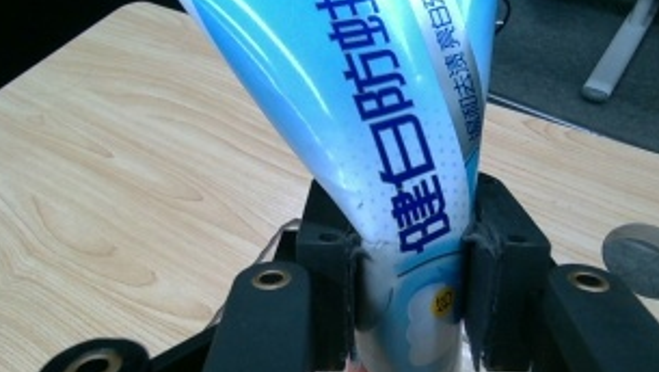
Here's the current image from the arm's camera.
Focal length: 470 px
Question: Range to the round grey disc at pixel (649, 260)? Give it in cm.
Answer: The depth is 26.3 centimeters.

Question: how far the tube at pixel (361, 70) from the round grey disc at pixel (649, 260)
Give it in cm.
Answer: Best guess: 26.8 centimeters.

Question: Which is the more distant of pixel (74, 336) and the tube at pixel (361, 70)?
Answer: That would be pixel (74, 336).

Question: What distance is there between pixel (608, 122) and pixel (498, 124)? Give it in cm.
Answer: approx 97.9 centimeters

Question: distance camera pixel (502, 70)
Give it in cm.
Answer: It's 130.7 centimeters away.

